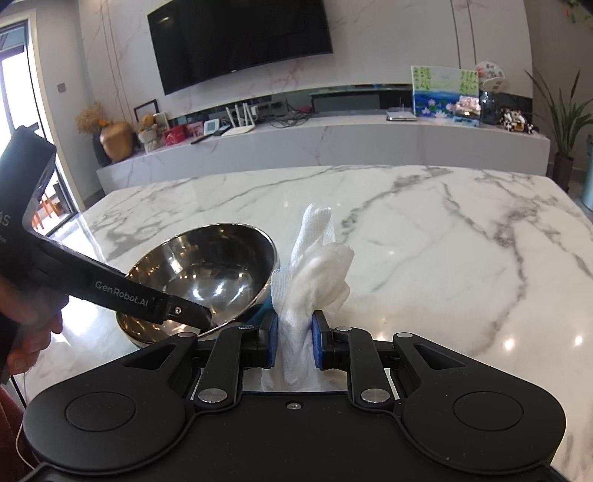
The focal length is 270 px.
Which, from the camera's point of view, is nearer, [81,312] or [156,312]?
[156,312]

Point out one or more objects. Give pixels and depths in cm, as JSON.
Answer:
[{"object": "crumpled white paper towel", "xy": [313, 282], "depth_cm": 13.6}]

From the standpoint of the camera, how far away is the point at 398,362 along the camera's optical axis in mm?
81

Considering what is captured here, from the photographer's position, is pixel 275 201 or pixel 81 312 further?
pixel 275 201

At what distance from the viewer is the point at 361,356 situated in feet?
0.247

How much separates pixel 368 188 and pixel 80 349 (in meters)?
0.455

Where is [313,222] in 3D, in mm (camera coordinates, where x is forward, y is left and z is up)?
(158, -11, 15)

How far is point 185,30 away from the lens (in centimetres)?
126.2

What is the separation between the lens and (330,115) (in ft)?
4.929

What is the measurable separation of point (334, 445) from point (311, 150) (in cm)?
149.2

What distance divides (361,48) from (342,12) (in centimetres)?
24.1

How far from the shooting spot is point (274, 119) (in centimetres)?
158.7

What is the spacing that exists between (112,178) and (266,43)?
1.787 m

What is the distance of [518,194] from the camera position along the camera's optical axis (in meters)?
0.334

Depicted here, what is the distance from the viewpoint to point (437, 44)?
3.410 ft

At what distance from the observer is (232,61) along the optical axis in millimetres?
1353

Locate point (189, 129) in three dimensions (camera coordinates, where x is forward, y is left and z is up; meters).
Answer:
(1.827, 0.780, 0.897)

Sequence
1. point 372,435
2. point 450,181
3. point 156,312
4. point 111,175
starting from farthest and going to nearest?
point 111,175 → point 450,181 → point 156,312 → point 372,435
